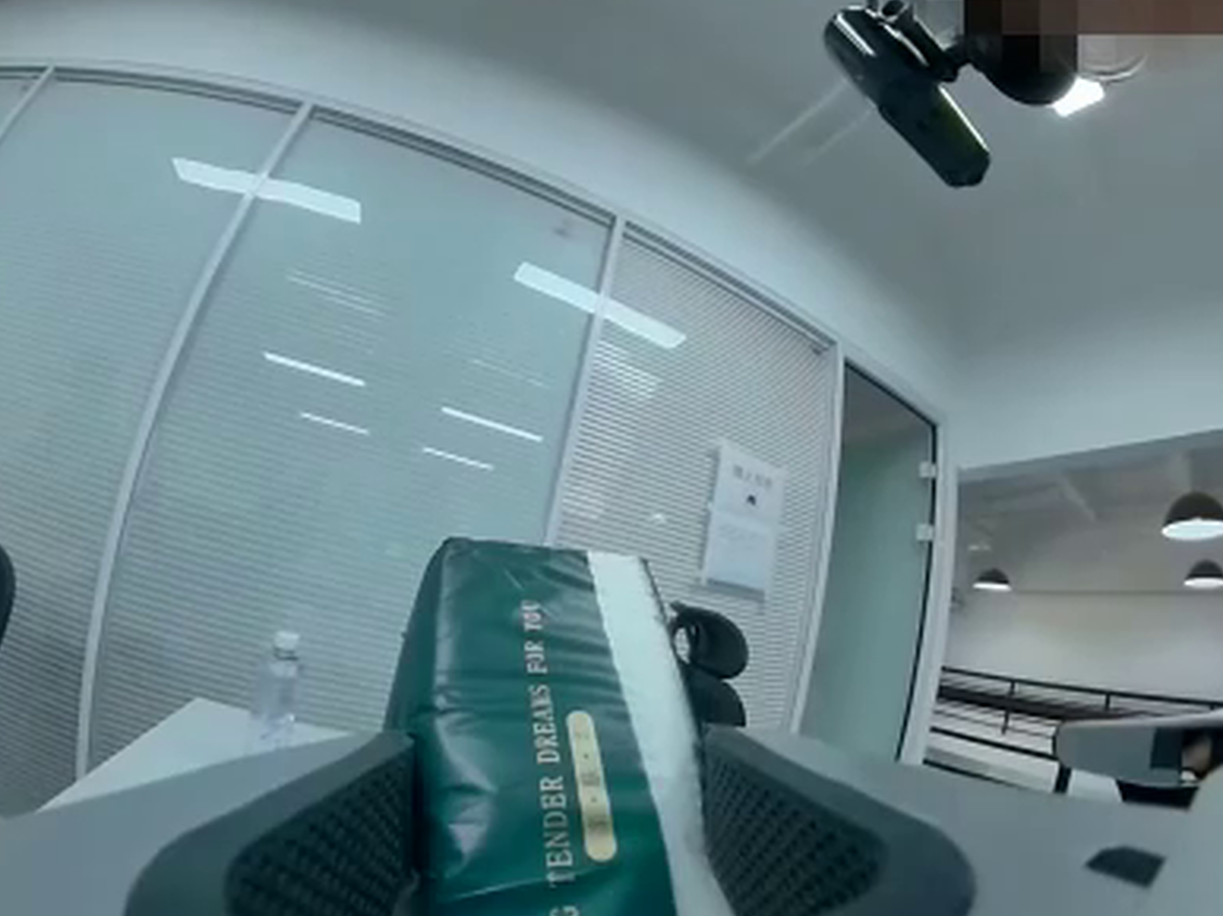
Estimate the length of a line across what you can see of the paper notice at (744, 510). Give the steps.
True size: about 46.1 cm
Endpoints: (734, 588), (752, 456)
Size in pixels = sqrt((752 - 734)^2 + (588 - 456)^2) = 133 px
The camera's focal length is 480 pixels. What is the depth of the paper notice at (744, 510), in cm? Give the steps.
Depth = focal length * true size / size in pixels = 480 * 46.1 / 133 = 166.4 cm
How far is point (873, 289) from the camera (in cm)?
198.5
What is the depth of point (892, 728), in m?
1.889
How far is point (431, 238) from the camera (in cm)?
127.4
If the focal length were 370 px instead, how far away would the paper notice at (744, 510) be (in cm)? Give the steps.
Depth = focal length * true size / size in pixels = 370 * 46.1 / 133 = 128.2 cm
